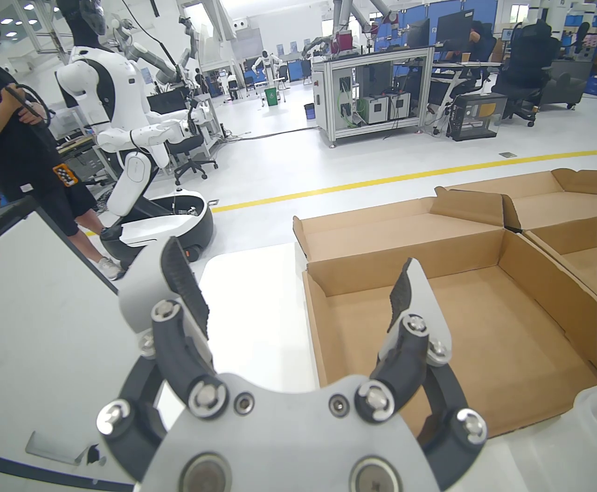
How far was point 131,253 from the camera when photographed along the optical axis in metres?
1.45

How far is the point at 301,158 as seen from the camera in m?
2.71

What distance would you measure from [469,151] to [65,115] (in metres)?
4.83

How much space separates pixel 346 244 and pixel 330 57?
10.263 feet

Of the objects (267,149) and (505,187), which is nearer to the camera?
(505,187)

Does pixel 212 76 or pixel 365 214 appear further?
pixel 212 76

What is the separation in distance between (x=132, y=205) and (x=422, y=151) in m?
2.72

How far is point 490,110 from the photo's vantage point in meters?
2.38

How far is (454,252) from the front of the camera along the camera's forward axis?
1.102 feet

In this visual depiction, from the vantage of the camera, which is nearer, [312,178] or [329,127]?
[312,178]

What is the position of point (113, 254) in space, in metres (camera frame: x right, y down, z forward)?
(-1.207, 0.038, 1.474)

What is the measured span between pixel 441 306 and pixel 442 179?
202.4 cm

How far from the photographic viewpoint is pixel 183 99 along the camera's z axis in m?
2.61

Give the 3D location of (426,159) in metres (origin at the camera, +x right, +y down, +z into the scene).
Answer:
(1.371, -0.905, 2.196)

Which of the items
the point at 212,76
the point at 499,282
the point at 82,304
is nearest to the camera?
the point at 499,282

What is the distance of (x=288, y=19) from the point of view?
470.0 centimetres

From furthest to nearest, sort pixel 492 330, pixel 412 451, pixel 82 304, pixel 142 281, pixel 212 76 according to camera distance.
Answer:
pixel 212 76 > pixel 82 304 > pixel 492 330 > pixel 142 281 > pixel 412 451

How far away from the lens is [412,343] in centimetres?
7.4

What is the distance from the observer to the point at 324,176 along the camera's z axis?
2271mm

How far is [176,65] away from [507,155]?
4.09 m

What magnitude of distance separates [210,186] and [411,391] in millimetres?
2781

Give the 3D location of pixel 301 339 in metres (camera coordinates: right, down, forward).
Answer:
(0.015, 0.132, 0.326)

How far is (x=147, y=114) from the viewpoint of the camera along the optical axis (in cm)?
129.2
